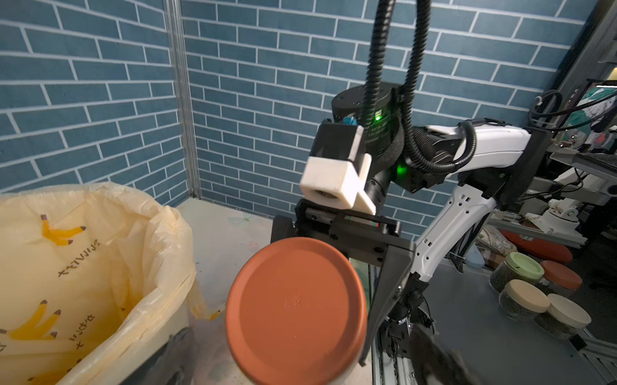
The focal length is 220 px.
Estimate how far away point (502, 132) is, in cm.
33.6
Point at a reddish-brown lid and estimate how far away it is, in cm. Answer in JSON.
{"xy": [296, 302], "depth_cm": 12.3}
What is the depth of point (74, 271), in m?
0.311
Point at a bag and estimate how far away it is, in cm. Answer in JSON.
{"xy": [97, 263], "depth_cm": 31.8}
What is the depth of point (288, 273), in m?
0.133
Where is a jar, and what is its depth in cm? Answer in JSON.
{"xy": [517, 268], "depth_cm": 63.2}
